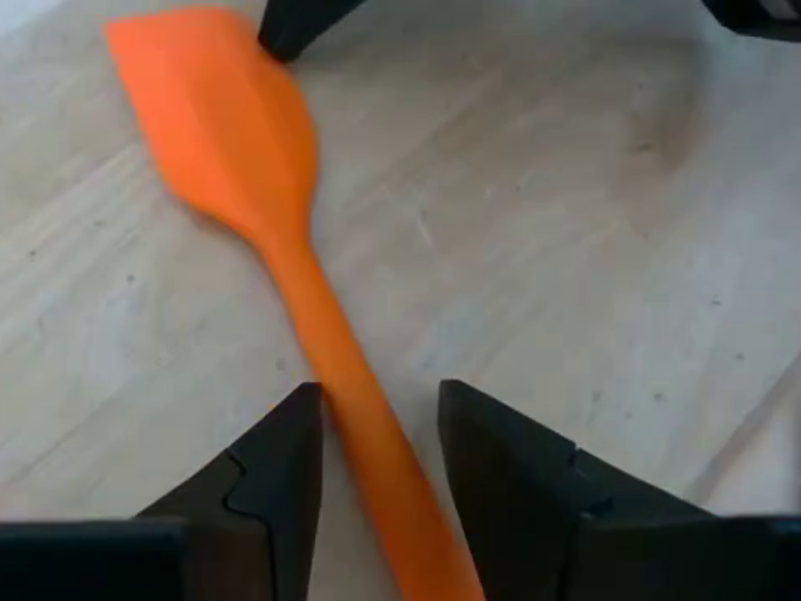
which way to nudge the arm for the orange spatula at column 247, row 186, left or right
Format: JSON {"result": "left"}
gripper pushed 10mm where it points... still short of the orange spatula at column 247, row 186? Format: JSON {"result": true}
wrist view, fingers at the orange spatula at column 247, row 186, up or down? Format: JSON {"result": "up"}
